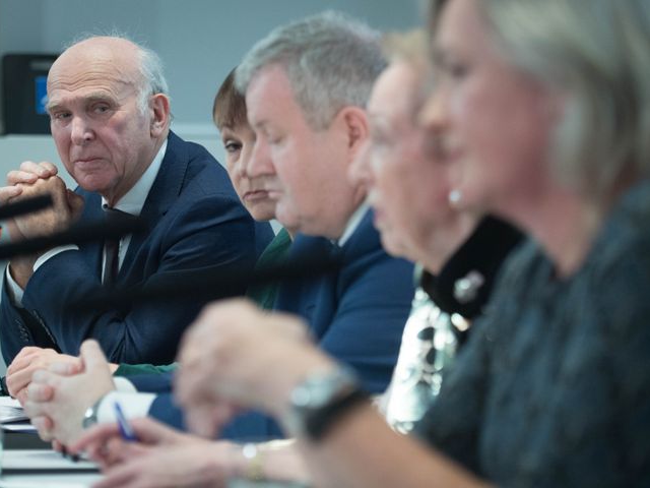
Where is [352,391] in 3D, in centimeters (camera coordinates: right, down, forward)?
(2, 11, 187)

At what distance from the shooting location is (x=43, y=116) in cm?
948

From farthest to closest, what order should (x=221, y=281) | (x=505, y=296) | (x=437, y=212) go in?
(x=437, y=212) > (x=505, y=296) > (x=221, y=281)

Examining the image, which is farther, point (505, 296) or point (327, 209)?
point (327, 209)

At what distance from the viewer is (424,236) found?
10.2ft

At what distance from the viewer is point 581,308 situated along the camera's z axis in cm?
191

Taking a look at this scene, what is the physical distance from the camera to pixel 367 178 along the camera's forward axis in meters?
3.92

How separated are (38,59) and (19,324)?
351cm

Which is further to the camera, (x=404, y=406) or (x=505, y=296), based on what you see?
(x=404, y=406)

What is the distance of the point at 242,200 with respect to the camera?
17.6 feet

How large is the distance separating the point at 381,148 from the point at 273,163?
119 cm

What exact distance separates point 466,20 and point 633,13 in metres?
0.15

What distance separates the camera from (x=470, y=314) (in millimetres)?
3013

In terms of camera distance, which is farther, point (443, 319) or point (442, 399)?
point (443, 319)

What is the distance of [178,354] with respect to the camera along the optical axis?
5.63 meters

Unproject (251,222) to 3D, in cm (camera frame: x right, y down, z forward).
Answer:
(-18, -5, 607)

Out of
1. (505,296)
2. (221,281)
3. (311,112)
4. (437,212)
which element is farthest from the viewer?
(311,112)

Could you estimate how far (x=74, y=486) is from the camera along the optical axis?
122 inches

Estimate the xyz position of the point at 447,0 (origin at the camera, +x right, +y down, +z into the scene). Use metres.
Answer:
(0.11, -0.22, 2.19)

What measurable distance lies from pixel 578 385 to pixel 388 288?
2.00m

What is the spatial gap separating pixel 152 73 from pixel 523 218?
183 inches

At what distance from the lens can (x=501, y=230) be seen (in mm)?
2933

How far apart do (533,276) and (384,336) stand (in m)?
1.49
